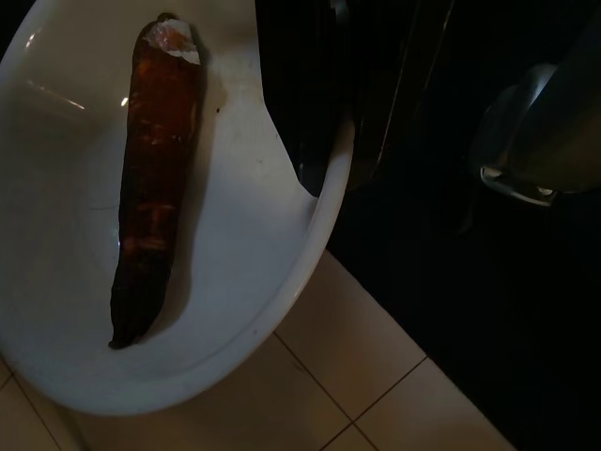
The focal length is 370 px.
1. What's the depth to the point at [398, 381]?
approximately 66.0 centimeters
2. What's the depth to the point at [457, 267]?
approximately 62.5 centimeters
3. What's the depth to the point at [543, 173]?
approximately 27.6 centimeters
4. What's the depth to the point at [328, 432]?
approximately 70.4 centimeters
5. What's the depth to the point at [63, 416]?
approximately 85.2 centimeters
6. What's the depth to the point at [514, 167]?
approximately 31.1 centimeters
